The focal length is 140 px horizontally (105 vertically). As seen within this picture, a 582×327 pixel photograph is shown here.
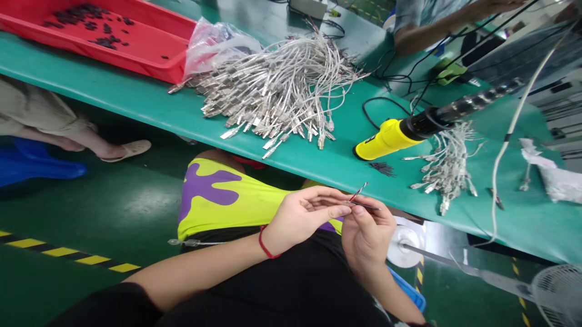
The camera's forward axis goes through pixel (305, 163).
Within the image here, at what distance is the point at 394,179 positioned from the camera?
434 mm

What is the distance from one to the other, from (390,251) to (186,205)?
1448 millimetres

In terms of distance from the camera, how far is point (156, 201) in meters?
0.894

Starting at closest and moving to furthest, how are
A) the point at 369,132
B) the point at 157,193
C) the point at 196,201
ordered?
the point at 196,201 → the point at 369,132 → the point at 157,193

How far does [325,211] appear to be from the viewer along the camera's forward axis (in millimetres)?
196

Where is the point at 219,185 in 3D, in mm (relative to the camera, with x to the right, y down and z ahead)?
(-232, 79, 384)

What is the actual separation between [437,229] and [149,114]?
2192mm

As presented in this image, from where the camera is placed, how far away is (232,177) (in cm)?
41.1

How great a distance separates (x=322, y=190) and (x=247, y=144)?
0.832 feet

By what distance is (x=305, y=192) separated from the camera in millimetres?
205

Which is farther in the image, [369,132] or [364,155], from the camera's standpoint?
[369,132]

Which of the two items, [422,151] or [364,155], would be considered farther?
[422,151]

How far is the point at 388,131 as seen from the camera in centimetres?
30.2

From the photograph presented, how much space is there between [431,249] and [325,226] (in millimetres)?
1573

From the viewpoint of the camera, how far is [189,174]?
0.412 m

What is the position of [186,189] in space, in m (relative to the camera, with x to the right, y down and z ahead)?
(-0.323, 0.095, 0.388)

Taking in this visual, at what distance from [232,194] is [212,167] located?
4.92 inches

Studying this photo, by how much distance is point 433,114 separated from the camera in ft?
0.808

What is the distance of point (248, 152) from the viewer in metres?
0.351

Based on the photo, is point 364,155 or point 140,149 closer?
point 364,155

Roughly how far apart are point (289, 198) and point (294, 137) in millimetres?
252

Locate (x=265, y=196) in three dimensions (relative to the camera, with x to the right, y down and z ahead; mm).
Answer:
(-110, 118, 389)

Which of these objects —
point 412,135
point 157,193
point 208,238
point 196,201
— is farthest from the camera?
point 157,193
